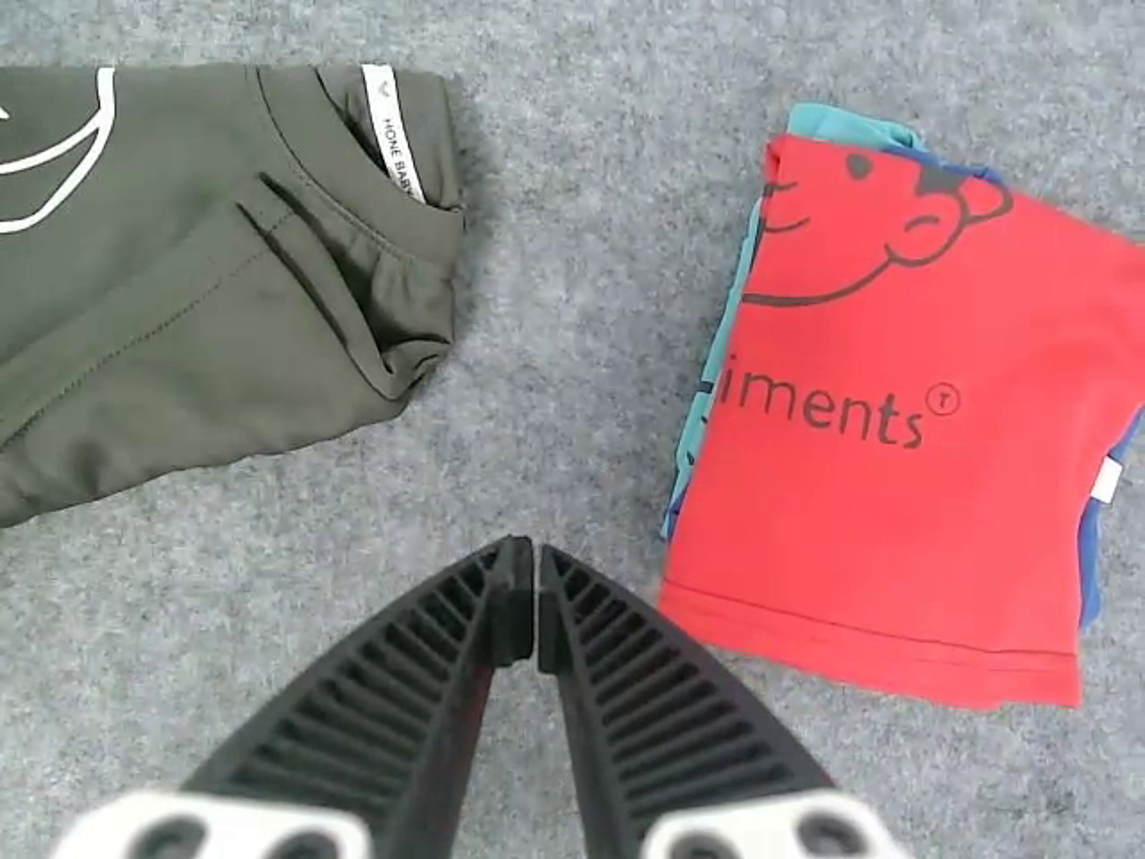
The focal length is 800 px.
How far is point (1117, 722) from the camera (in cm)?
33.8
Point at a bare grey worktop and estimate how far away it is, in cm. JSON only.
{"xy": [573, 358], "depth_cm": 30.4}
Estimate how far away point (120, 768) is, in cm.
27.0
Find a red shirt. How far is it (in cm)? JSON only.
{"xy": [895, 432], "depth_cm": 27.5}
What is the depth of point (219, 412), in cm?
27.7
